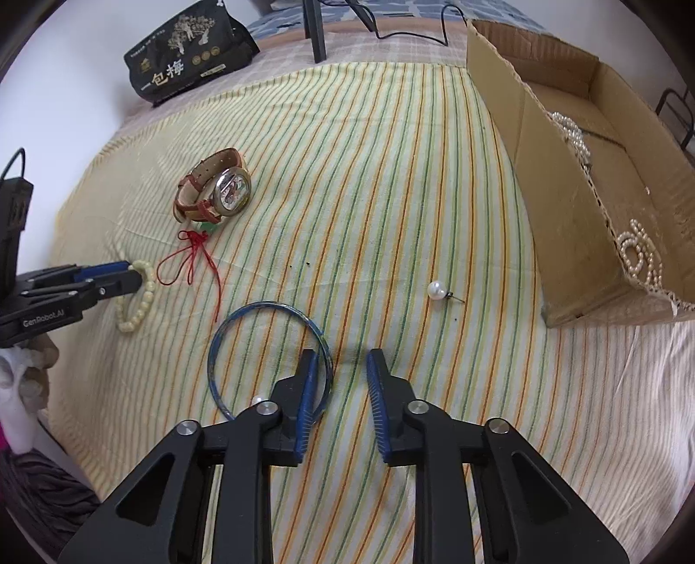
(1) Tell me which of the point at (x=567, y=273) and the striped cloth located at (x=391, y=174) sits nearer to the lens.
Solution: point at (x=567, y=273)
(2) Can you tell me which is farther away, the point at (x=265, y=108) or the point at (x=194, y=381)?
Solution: point at (x=265, y=108)
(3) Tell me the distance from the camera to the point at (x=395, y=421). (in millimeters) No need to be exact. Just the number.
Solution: 74
